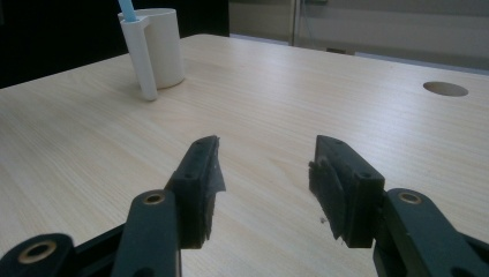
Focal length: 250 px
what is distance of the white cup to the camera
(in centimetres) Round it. 32 cm
